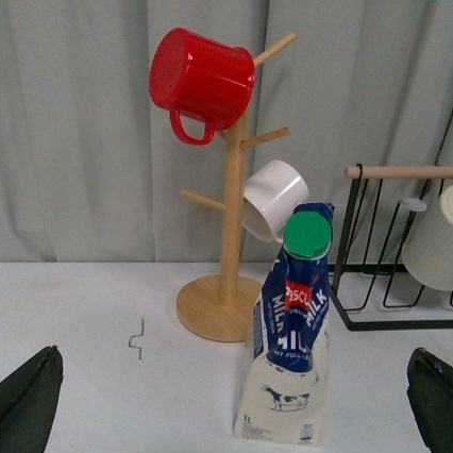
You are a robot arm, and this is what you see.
Is the gripper opening of 7 centimeters too narrow to fit around the green cap @ column 307, row 236? (yes/no)
Answer:
no
quick depth q: does the cup need to go farther from the cam or closer to the cam to get to the green cap @ column 307, row 236?
Answer:
closer
